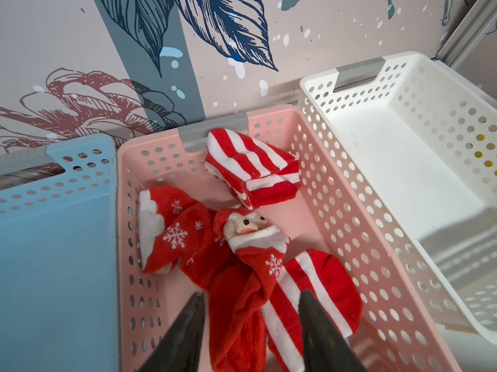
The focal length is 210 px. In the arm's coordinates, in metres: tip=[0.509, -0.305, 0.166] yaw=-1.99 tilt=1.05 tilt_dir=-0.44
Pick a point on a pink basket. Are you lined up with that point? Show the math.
Pink basket: pixel (158, 151)
Going straight down, the gripper lands at: (245, 310)
Offset right in the image ≈ -0.099 m
Offset up in the image ≈ 0.149 m
Image right, in the arm's axes = (cos(yaw), sin(yaw)) = (cos(-1.99), sin(-1.99)) = (-0.407, -0.913)
Image up, in the arm's axes = (-sin(yaw), cos(yaw)) = (0.913, -0.407)
Move = offset right · image right + offset up · image up = -0.099 · (-0.407, -0.913) + 0.149 · (0.913, -0.407) = (0.176, 0.030) m
Target = tip + move = (0.509, -0.305) + (0.176, 0.030) = (0.685, -0.275) m
Length of the move = √(0.176² + 0.030²) = 0.179 m
Lined up (within 0.02 m)? 0.179 ≥ 0.02, so no
